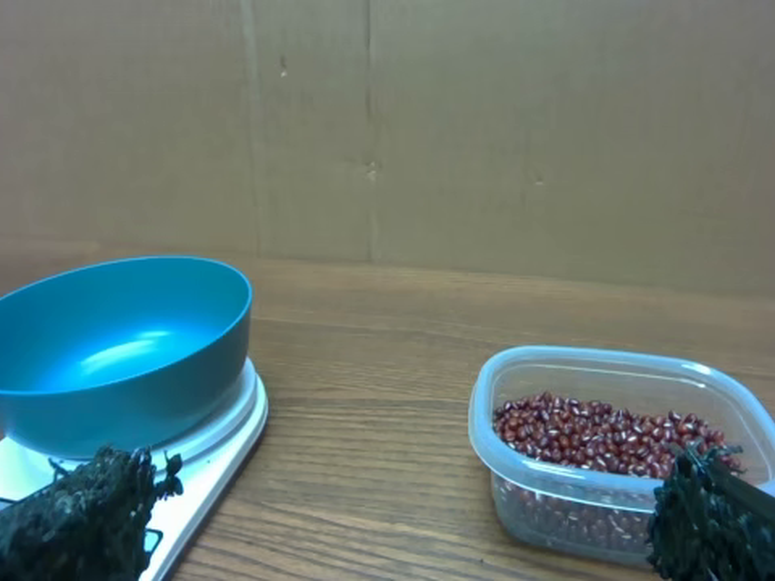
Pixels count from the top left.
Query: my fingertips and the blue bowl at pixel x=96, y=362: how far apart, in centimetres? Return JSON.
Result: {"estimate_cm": 36.3}
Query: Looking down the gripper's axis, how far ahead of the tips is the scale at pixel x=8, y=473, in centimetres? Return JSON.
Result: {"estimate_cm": 16.0}
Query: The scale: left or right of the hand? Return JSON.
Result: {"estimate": "left"}
